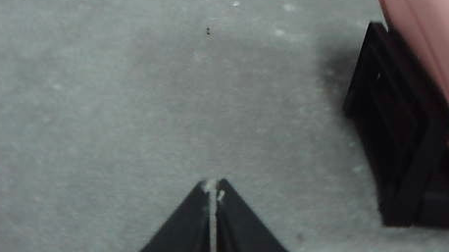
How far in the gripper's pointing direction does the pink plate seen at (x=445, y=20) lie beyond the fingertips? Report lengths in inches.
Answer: 3.4in.
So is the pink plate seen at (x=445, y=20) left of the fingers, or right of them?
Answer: Right.
